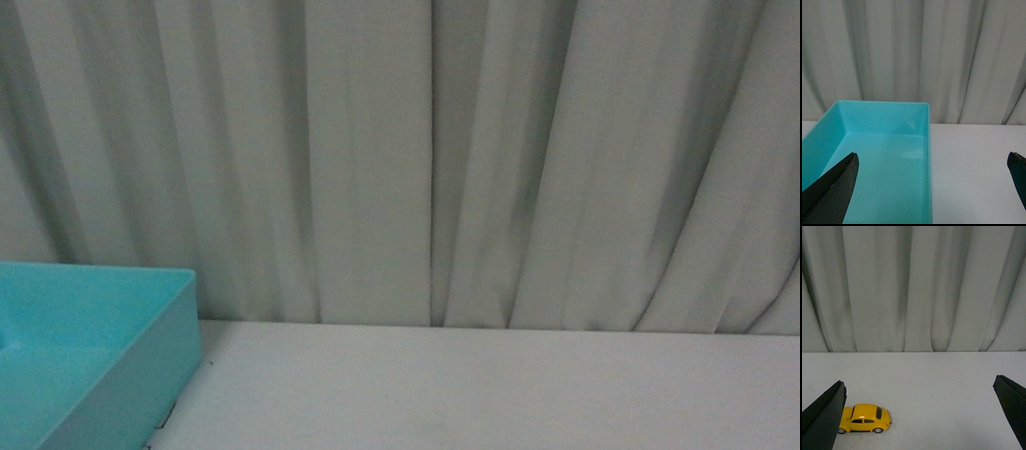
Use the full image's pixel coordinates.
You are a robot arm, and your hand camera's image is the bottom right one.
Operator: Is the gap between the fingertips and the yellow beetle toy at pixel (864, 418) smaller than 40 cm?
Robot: Yes
